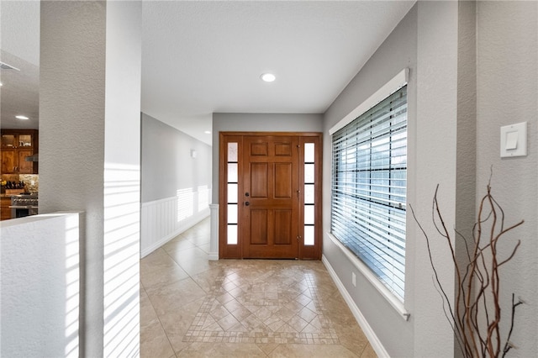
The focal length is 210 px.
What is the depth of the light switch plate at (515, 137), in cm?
80.8
